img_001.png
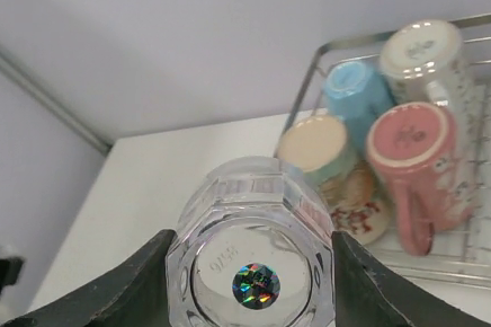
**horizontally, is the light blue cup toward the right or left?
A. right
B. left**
A.

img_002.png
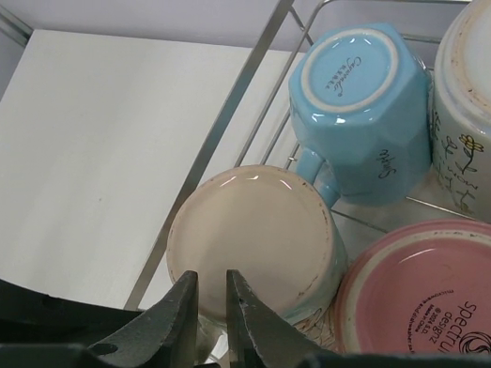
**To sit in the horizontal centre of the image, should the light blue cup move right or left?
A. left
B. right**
A.

